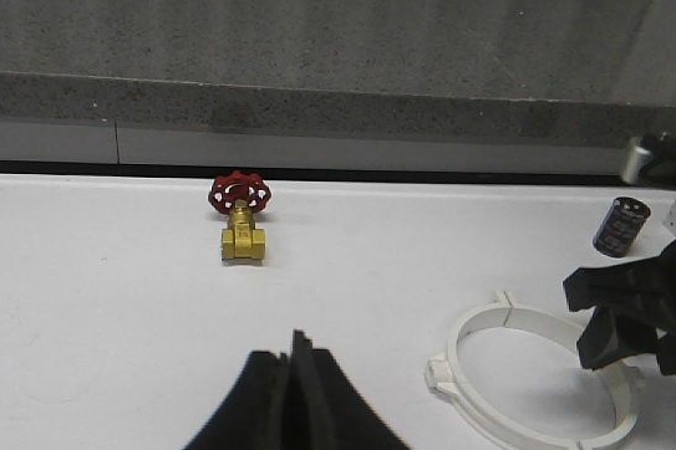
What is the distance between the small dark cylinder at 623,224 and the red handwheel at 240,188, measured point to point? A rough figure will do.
327 mm.
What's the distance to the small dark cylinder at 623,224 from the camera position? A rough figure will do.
525 mm.
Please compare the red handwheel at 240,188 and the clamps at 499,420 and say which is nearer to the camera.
The clamps.
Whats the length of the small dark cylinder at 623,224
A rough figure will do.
54 mm.
